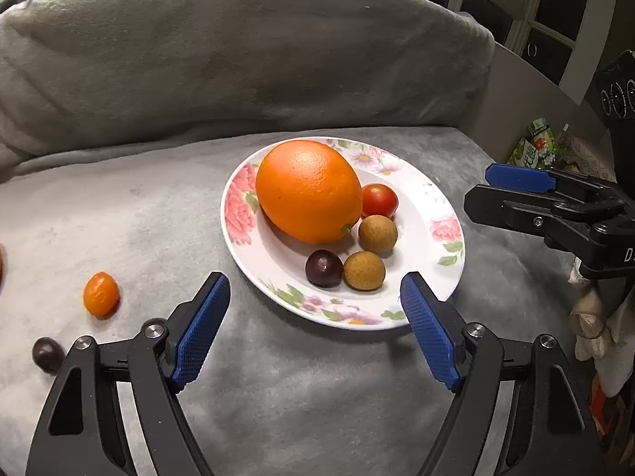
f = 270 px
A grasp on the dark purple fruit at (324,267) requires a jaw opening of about 2.3 centimetres.
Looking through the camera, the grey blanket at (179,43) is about 18.3 centimetres away.
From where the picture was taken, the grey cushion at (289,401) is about 11.5 centimetres away.
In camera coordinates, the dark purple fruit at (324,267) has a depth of 16.2 centimetres.
